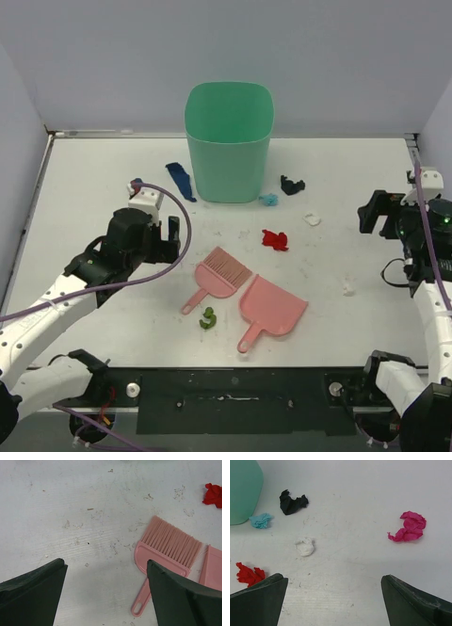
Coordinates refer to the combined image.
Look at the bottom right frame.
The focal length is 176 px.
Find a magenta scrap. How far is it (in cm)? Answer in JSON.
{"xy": [409, 526], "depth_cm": 35.1}
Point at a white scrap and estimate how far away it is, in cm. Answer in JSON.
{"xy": [304, 546], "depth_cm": 37.0}
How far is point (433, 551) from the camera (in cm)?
34.1
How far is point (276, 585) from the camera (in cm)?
12.7
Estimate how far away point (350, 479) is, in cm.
42.6
